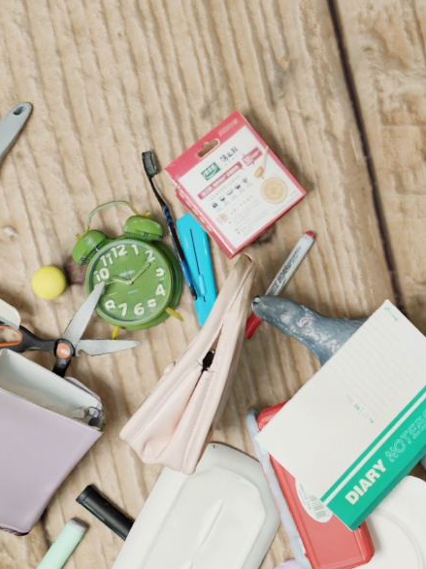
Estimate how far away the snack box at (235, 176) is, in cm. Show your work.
Edges: (197, 140), (269, 227)
Physical size across the line of sight ≈ 13.1 cm
Size in pixels = sqrt((269 - 197)^2 + (227 - 140)^2) = 113 px
Focal length ≈ 890 px
Distance from the camera = focal length * physical size / size in pixels = 890 * 13.1 / 113 = 103.2 cm
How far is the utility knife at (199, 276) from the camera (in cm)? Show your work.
Edges: (182, 216), (205, 321)
Physical size across the line of sight ≈ 13.0 cm
Size in pixels = sqrt((205 - 182)^2 + (321 - 216)^2) = 107 px
Distance from the camera = focal length * physical size / size in pixels = 890 * 13.0 / 107 = 108.1 cm
